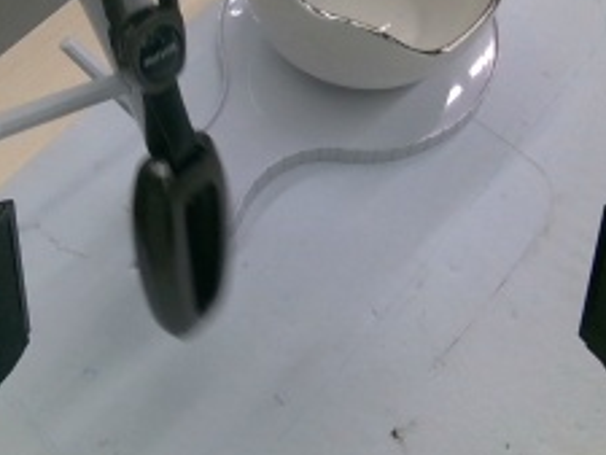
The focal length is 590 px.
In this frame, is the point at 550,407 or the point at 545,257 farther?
the point at 545,257

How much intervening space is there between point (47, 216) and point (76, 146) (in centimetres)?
4.5

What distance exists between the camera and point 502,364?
0.993 ft

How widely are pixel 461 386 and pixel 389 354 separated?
0.122 feet

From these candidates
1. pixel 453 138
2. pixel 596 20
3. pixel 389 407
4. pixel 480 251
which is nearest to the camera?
pixel 389 407

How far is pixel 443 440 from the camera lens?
289 mm

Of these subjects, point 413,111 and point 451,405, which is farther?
point 413,111

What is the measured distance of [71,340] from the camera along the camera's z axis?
0.293m

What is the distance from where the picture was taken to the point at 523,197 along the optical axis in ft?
1.093

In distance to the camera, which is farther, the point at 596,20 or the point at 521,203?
the point at 596,20

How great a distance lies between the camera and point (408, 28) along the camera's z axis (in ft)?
1.061

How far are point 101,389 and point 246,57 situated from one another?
198 mm

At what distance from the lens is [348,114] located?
328 mm

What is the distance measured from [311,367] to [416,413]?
54 mm

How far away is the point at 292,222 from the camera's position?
0.321 m

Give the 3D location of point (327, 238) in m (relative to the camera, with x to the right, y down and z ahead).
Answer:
(0.012, 0.005, 0.319)

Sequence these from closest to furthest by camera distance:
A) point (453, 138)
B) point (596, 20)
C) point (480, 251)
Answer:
point (480, 251)
point (453, 138)
point (596, 20)

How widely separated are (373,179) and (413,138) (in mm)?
31

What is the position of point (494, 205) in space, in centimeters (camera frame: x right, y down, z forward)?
(10.3, -1.2, 33.1)

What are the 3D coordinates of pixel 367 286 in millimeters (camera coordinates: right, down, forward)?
(33, 30, 312)

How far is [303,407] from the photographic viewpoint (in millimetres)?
290

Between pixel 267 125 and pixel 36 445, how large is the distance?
0.201 meters

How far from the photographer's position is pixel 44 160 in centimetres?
32.5
